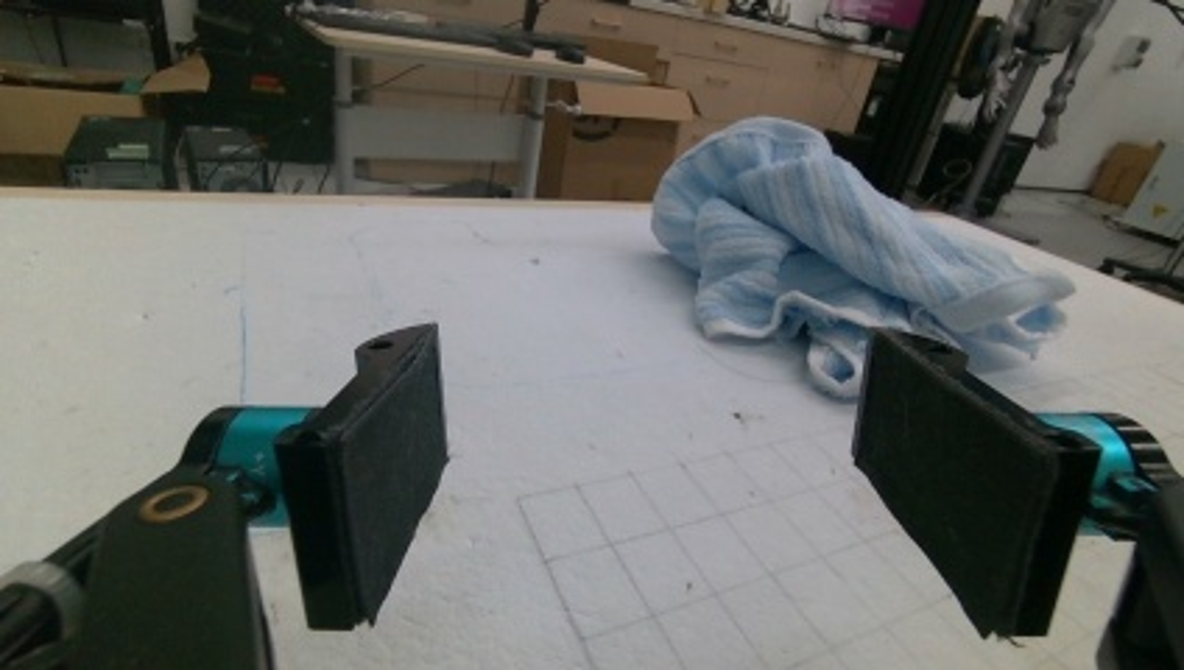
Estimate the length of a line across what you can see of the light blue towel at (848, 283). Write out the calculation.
Physical size ≈ 20.8 cm
Edges: (663, 176), (996, 370)
Size in pixels = √((996 − 663)² + (370 − 176)²) = 385 px
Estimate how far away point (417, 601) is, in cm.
14.4
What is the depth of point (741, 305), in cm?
30.0
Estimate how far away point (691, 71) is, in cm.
264.8
